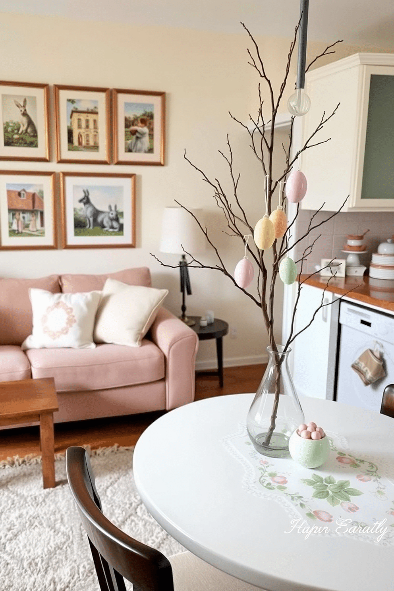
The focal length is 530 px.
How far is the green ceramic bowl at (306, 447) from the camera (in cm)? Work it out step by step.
Opposite edges: (288, 448), (329, 448)
True span ≈ 10.3 cm
Apparent span = 329 - 288 = 41 px
Distance = focal length · true span / apparent span = 530 · 10.3 / 41 = 133.1 cm
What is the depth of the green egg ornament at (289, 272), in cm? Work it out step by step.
Opposite edges: (286, 257), (289, 284)
True span ≈ 7.1 cm
Apparent span = √((289 - 286)² + (284 - 257)²) = 27 px
Distance = focal length · true span / apparent span = 530 · 7.1 / 27 = 139.4 cm
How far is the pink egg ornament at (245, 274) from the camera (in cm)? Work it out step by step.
Opposite edges: (244, 256), (244, 288)
True span ≈ 8.2 cm
Apparent span = 288 - 256 = 32 px
Distance = focal length · true span / apparent span = 530 · 8.2 / 32 = 135.8 cm
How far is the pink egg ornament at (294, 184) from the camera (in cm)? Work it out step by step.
Opposite edges: (299, 170), (293, 203)
True span ≈ 8.6 cm
Apparent span = √((299 - 293)² + (203 - 170)²) = 34 px
Distance = focal length · true span / apparent span = 530 · 8.6 / 34 = 134.1 cm
